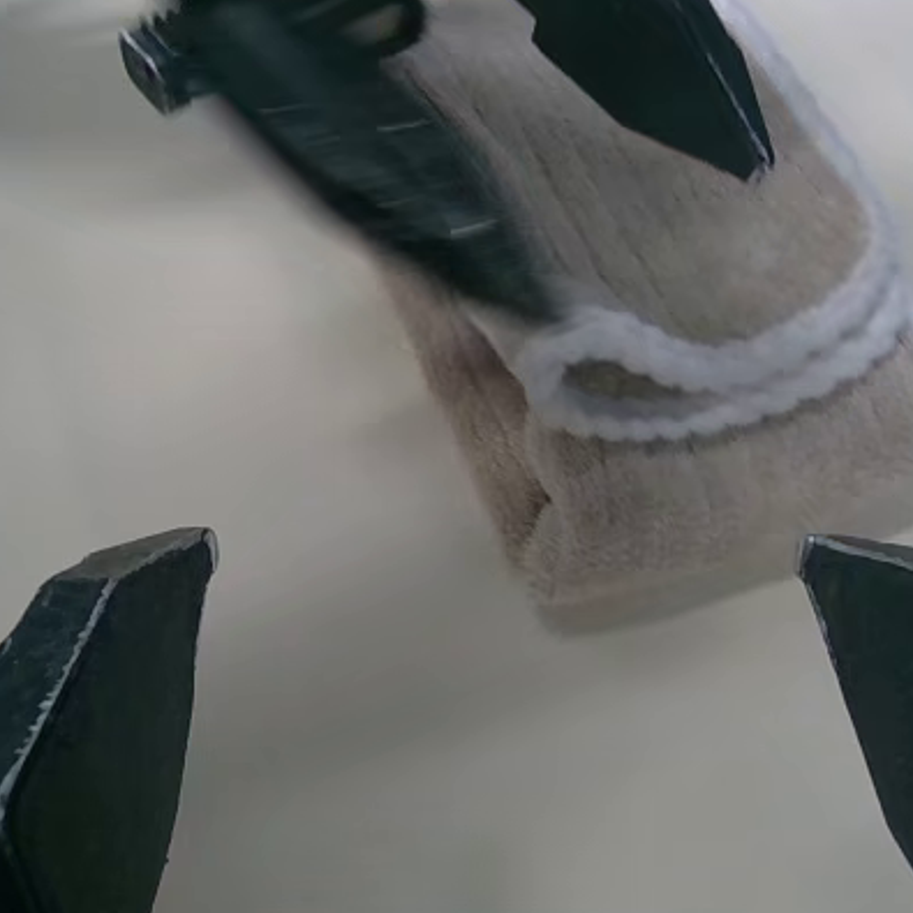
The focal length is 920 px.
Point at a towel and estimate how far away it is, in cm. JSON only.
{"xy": [745, 377], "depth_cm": 19.7}
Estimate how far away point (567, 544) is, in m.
0.19
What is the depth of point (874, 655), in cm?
8.7
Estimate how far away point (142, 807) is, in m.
0.08
